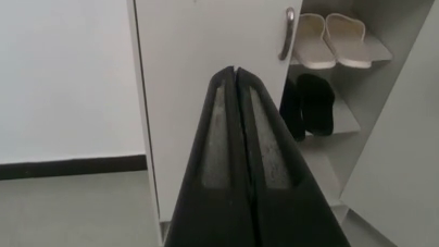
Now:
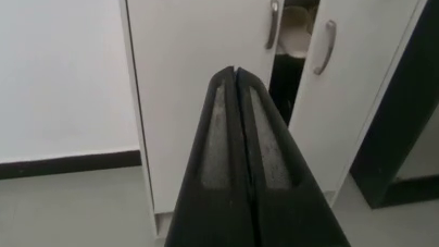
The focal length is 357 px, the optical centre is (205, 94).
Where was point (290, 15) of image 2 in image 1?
[306, 23]
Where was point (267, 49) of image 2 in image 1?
[281, 60]
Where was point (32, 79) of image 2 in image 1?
[40, 81]
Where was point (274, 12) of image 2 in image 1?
[289, 21]
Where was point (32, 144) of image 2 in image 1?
[39, 145]
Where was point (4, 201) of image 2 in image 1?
[10, 202]
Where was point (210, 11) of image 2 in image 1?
[222, 19]
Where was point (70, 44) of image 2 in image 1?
[79, 46]
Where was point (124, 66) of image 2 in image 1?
[133, 70]
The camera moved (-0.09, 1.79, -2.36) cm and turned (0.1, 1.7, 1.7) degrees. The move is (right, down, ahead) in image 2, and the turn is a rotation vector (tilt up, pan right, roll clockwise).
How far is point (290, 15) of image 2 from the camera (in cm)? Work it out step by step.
In image 1: (306, 23)
Lens distortion: small
Corrected for the turn = (306, 23) rotated by (-0.1, -1.7, -1.7) degrees = (293, 21)
Disparity in y = 21 − 15 = 6 px, too small to triangulate
Depth ≈ 74.8 cm
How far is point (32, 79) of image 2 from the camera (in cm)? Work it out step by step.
In image 1: (40, 81)
Lens distortion: small
Corrected for the turn = (40, 81) rotated by (-0.1, -1.7, -1.7) degrees = (27, 87)
Disparity in y = 87 − 79 = 8 px, too small to triangulate
Depth ≈ 89.3 cm
